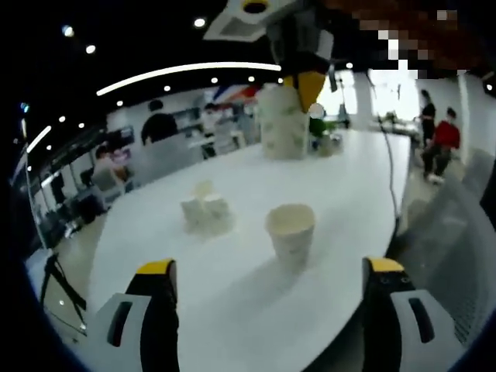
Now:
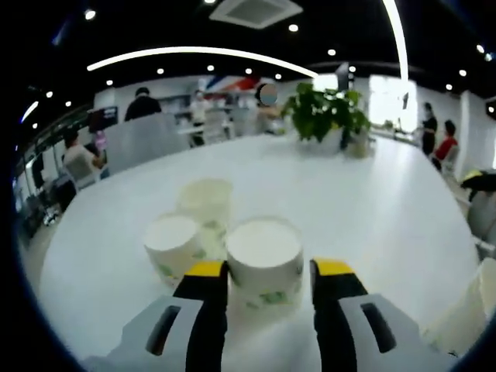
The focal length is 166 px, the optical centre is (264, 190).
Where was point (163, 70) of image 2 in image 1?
[169, 87]
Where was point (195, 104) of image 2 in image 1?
[204, 116]
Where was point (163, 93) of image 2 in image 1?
[174, 108]
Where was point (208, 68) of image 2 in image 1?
[212, 80]
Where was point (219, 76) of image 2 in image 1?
[224, 86]
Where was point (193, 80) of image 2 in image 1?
[199, 93]
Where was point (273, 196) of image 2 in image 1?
[245, 188]
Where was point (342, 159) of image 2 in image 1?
[311, 159]
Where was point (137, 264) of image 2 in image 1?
[173, 223]
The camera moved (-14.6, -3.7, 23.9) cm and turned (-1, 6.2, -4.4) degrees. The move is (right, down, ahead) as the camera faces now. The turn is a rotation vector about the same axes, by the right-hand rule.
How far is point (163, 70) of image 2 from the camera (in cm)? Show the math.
In image 1: (169, 87)
Lens distortion: too large to triangulate
Depth by eye ≈ 303.5 cm
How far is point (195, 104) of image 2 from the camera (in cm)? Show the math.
In image 1: (204, 116)
Lens distortion: too large to triangulate
Depth by eye ≈ 353.4 cm
